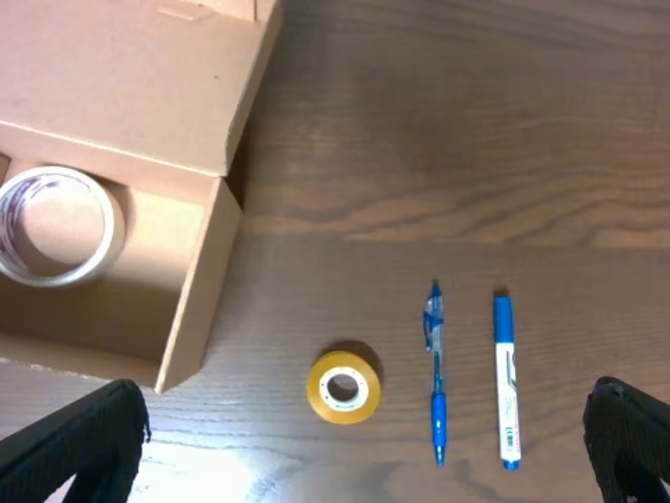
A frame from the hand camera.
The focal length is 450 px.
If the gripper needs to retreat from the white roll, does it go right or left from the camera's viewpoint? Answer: right
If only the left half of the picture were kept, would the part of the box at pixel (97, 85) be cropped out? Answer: no
